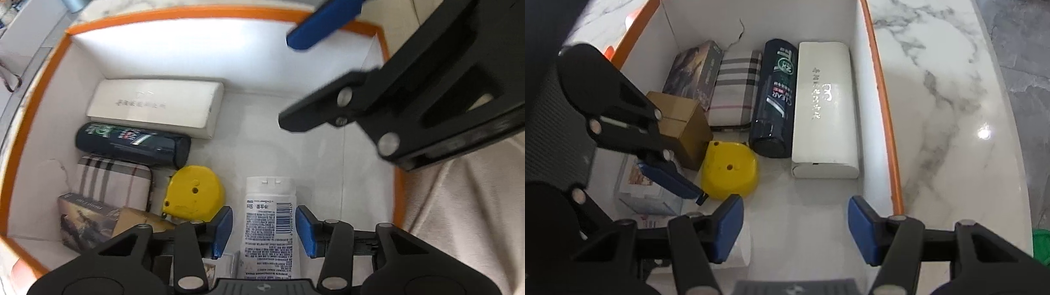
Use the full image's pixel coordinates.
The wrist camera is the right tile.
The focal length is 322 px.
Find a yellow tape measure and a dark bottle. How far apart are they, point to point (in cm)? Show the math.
Yellow tape measure: pixel (730, 169), depth ~ 27.9 cm
Dark bottle: pixel (776, 99), depth ~ 30.5 cm
Gap across the image ~ 7.6 cm
Depth gap = 30.5 - 27.9 = 2.6 cm
Total distance = sqrt(gap across the image**2 + depth gap**2) = sqrt(7.6**2 + 2.6**2) = 8.0 cm
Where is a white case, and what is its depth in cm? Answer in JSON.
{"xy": [823, 112], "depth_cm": 30.0}
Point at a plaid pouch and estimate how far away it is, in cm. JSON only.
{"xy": [736, 86], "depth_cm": 33.3}
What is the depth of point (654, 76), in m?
0.31
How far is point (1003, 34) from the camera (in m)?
1.07
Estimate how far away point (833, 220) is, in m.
0.27
